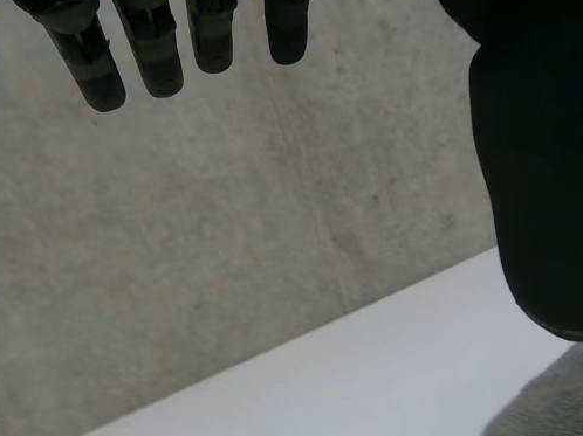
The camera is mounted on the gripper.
i need the depth for the spot at pixel (444, 289)
[cm] A rough figure will do. Digits only. -> 65
In the actual world, the spot at pixel (93, 284) is how far from the spot at pixel (274, 175)? [cm] A rough figure will do. Digits only. -> 29
What depth does the camera see the spot at pixel (274, 175) at? [cm] A rough figure will do. Digits only. -> 67
Distance from the spot at pixel (107, 382) to the spot at pixel (444, 289)? [cm] A rough figure will do. Digits only. -> 48
Estimate the camera's range to the spot at pixel (75, 430). [cm] A rough figure will do. Digits only. -> 59
camera to the spot at pixel (107, 382) distance pls
[cm] A rough figure will do. Digits only. -> 61
Please compute the straight-line distance between the spot at pixel (75, 430) and the spot at pixel (253, 27). [cm] A rough figure will do. Digits only. -> 60
